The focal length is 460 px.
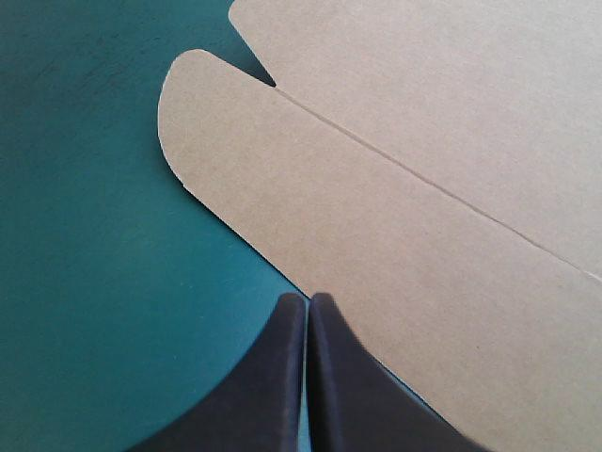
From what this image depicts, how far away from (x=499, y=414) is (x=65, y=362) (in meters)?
0.227

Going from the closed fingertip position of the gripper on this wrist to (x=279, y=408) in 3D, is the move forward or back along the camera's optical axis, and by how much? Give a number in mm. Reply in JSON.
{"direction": "back", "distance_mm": 52}

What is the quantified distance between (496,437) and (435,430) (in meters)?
0.184

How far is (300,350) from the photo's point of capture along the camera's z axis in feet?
0.304

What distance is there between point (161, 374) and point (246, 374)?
0.634 feet

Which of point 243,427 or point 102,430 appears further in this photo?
point 102,430

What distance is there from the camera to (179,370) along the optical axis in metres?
0.252

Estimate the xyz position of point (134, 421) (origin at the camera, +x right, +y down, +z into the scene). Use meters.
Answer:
(-0.084, 0.110, 0.238)

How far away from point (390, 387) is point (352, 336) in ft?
0.062

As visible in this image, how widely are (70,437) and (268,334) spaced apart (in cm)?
19.9

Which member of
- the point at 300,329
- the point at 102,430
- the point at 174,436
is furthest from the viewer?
the point at 102,430

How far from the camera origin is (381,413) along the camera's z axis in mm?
69

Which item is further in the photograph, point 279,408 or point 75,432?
point 75,432

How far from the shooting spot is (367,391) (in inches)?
2.99

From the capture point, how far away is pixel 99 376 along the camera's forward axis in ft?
0.831

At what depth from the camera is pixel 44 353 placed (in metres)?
0.263

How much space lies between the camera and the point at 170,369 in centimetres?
25.3

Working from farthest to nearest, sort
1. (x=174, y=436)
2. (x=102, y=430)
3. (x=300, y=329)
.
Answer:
(x=102, y=430), (x=300, y=329), (x=174, y=436)

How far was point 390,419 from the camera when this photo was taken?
0.067m

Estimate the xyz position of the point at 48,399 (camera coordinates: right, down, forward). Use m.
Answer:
(-0.133, 0.103, 0.248)

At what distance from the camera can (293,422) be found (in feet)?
0.219

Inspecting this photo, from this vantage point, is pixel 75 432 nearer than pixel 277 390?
No

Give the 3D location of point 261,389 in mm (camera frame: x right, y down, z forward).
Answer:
(-6, 30, 76)

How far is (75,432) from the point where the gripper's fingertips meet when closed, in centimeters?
18.2

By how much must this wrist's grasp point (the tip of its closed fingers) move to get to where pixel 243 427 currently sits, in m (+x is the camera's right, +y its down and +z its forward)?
(-0.009, -0.001, -0.058)
